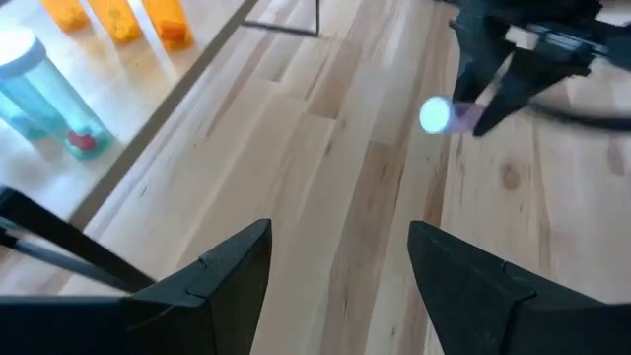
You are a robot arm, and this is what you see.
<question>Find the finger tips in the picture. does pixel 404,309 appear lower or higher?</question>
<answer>Pixel 404,309 is lower in the picture.</answer>
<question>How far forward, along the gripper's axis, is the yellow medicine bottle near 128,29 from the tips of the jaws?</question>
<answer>That'd be 15.2 centimeters.</answer>
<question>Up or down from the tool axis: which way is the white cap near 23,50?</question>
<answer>You'd move up.</answer>
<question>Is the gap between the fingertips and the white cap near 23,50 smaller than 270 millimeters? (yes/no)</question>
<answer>Yes.</answer>
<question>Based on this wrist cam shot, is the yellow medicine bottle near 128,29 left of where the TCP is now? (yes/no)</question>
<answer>Yes.</answer>
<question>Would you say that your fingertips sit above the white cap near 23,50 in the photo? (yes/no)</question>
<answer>No.</answer>
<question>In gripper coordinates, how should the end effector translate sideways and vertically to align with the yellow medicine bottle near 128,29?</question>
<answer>You'd move 14.6 centimeters left and 8.0 centimeters up.</answer>
